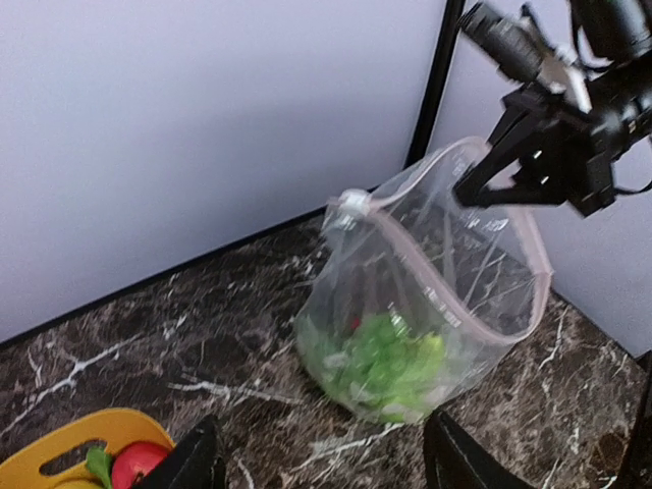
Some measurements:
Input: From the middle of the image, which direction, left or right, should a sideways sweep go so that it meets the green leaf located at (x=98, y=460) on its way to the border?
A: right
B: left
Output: B
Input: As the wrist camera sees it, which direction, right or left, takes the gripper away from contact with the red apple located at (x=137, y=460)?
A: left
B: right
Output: B
